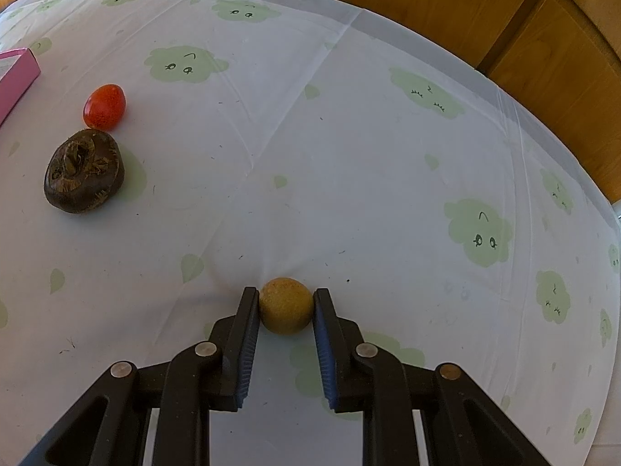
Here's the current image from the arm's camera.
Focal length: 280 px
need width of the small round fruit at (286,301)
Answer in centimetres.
2cm
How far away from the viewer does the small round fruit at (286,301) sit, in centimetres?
11cm
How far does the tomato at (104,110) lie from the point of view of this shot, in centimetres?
13cm
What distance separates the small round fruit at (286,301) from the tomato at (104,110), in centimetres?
15cm
